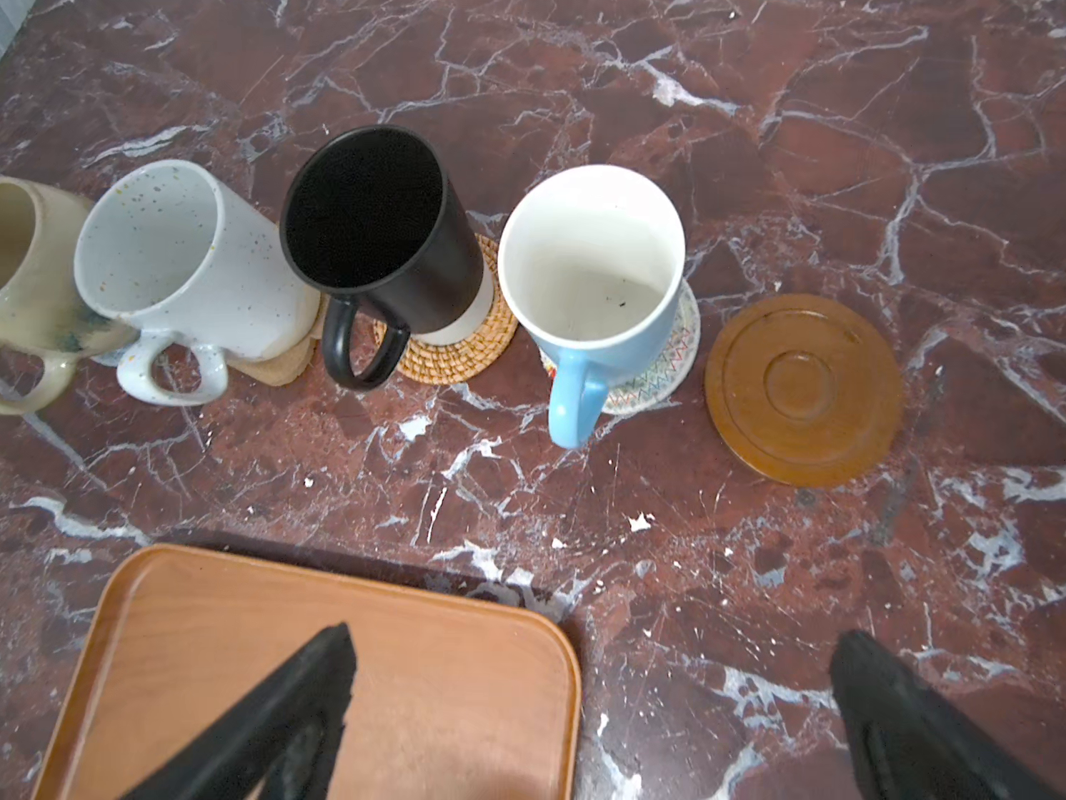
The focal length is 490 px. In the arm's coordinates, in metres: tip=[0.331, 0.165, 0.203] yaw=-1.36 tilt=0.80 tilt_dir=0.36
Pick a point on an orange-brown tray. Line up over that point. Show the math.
Orange-brown tray: pixel (462, 718)
Spot straight below the gripper: (633, 579)
Gap right in the picture ≈ -0.096 m
Gap up in the picture ≈ -0.065 m
Picture right, in the arm's axes = (cos(yaw), sin(yaw)) = (cos(-1.36), sin(-1.36)) = (0.209, -0.978)
Picture up, in the arm's axes = (-sin(yaw), cos(yaw)) = (0.978, 0.209)
Move = gap right × picture right + gap up × picture up = -0.096 × (0.209, -0.978) + (-0.065) × (0.978, 0.209) = (-0.084, 0.080) m
New position = tip + move = (0.331, 0.165) + (-0.084, 0.080) = (0.247, 0.245) m
Distance to move = √((-0.084)² + 0.080²) = 0.116 m
Lined up already (within 0.02 m)? 0.116 ≥ 0.02, so no
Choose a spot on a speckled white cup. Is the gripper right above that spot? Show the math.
Speckled white cup: pixel (162, 244)
Spot straight below the gripper: (633, 579)
Gap right in the picture ≈ -0.286 m
Gap up in the picture ≈ 0.191 m
Picture right, in the arm's axes = (cos(yaw), sin(yaw)) = (cos(-1.36), sin(-1.36)) = (0.209, -0.978)
Picture up, in the arm's axes = (-sin(yaw), cos(yaw)) = (0.978, 0.209)
Move = gap right × picture right + gap up × picture up = -0.286 × (0.209, -0.978) + 0.191 × (0.978, 0.209) = (0.127, 0.320) m
New position = tip + move = (0.331, 0.165) + (0.127, 0.320) = (0.458, 0.485) m
Distance to move = √(0.127² + 0.320²) = 0.344 m
Lined up (within 0.02 m)? 0.344 ≥ 0.02, so no
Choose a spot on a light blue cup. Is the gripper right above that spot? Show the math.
Light blue cup: pixel (557, 265)
Spot straight below the gripper: (633, 579)
Gap right in the picture ≈ -0.031 m
Gap up in the picture ≈ 0.155 m
Picture right, in the arm's axes = (cos(yaw), sin(yaw)) = (cos(-1.36), sin(-1.36)) = (0.209, -0.978)
Picture up, in the arm's axes = (-sin(yaw), cos(yaw)) = (0.978, 0.209)
Move = gap right × picture right + gap up × picture up = -0.031 × (0.209, -0.978) + 0.155 × (0.978, 0.209) = (0.145, 0.063) m
New position = tip + move = (0.331, 0.165) + (0.145, 0.063) = (0.476, 0.228) m
Distance to move = √(0.145² + 0.063²) = 0.158 m
Lined up (within 0.02 m)? 0.158 ≥ 0.02, so no
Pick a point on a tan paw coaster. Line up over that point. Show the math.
Tan paw coaster: pixel (276, 372)
Spot straight below the gripper: (633, 579)
Gap right in the picture ≈ -0.242 m
Gap up in the picture ≈ 0.127 m
Picture right, in the arm's axes = (cos(yaw), sin(yaw)) = (cos(-1.36), sin(-1.36)) = (0.209, -0.978)
Picture up, in the arm's axes = (-sin(yaw), cos(yaw)) = (0.978, 0.209)
Move = gap right × picture right + gap up × picture up = -0.242 × (0.209, -0.978) + 0.127 × (0.978, 0.209) = (0.074, 0.263) m
New position = tip + move = (0.331, 0.165) + (0.074, 0.263) = (0.405, 0.428) m
Distance to move = √(0.074² + 0.263²) = 0.273 m
Lined up already (within 0.02 m)? 0.273 ≥ 0.02, so no
